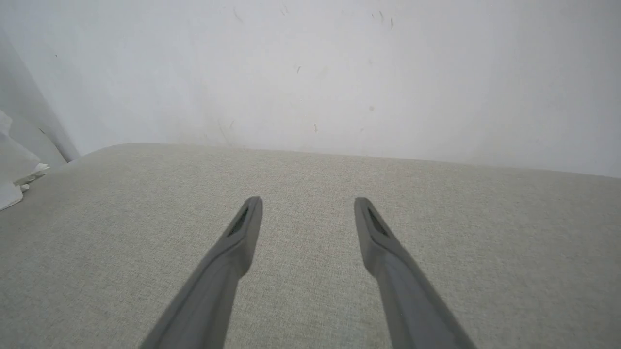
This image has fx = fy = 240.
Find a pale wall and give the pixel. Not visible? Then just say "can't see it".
(310, 72)
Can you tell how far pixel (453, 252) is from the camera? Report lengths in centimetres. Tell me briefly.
Depth: 21.3 cm.
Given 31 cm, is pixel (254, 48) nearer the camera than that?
no
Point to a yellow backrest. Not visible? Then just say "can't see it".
can't see it
